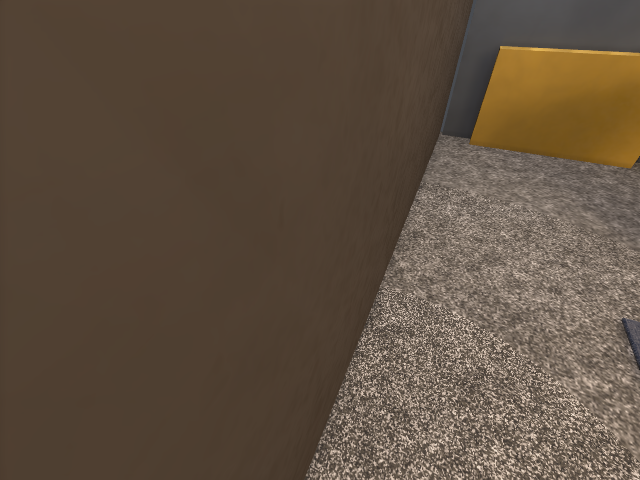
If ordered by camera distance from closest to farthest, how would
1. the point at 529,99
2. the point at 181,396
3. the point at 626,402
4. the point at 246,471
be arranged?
the point at 181,396
the point at 246,471
the point at 626,402
the point at 529,99

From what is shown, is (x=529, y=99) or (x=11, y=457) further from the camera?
(x=529, y=99)

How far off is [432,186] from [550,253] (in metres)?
0.812

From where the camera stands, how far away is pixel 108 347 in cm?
15.6

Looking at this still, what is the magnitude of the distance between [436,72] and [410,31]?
2.399ft

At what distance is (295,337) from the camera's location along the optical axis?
1.442ft

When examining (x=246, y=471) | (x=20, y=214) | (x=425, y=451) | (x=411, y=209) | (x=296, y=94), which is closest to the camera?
(x=20, y=214)

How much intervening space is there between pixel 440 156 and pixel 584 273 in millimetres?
1351

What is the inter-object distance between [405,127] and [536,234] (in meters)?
1.318

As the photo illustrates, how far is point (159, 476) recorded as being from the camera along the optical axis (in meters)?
0.226

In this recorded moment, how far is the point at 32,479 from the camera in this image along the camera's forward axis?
138 mm

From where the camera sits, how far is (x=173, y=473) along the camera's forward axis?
0.242 metres

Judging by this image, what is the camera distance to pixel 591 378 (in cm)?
107.5

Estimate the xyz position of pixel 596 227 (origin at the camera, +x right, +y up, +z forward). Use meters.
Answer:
(1.605, 0.073, 1.736)

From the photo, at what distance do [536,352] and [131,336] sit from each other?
1413mm

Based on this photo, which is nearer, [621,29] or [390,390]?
[390,390]

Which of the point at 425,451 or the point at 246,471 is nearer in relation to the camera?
the point at 246,471

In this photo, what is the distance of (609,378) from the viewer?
1074 mm

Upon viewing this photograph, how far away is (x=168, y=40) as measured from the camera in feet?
0.466

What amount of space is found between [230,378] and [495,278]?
148.5 centimetres

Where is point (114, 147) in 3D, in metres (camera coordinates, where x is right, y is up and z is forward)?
(-0.091, 0.041, 0.132)

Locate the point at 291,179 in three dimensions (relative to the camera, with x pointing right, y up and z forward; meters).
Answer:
(-0.028, 0.060, 0.296)

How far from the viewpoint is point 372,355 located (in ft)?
3.769
